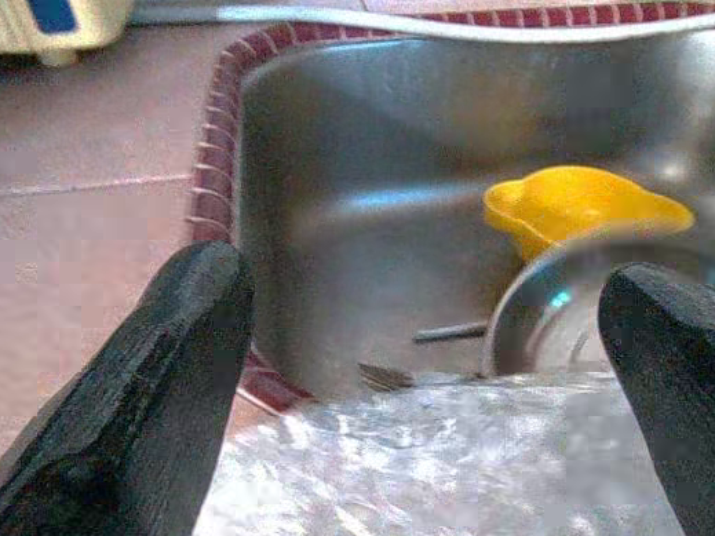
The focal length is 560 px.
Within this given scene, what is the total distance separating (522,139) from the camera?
455 millimetres

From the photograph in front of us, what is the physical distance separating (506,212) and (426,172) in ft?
0.269

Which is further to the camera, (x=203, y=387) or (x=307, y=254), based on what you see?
(x=307, y=254)

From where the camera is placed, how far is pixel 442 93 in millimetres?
417

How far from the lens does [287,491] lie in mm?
111

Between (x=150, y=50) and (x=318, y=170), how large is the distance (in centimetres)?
13.7

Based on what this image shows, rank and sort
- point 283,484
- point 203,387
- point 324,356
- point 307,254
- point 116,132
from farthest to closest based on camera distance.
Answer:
point 307,254 > point 324,356 > point 116,132 > point 283,484 > point 203,387

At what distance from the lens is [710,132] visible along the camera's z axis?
44.2 centimetres

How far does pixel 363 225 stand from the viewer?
44.8 centimetres

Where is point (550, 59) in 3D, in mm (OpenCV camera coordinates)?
(147, -159, 410)

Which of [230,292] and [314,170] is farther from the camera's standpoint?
[314,170]

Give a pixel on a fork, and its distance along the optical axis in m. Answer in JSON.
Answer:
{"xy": [398, 375], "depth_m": 0.350}

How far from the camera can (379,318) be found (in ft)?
1.265

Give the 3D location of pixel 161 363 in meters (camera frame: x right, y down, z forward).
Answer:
(-0.024, 0.012, 0.069)

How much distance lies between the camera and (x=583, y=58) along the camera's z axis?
0.412 meters

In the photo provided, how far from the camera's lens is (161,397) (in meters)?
0.067

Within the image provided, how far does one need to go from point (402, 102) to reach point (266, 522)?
0.360m

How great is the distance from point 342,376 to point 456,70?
0.784 feet
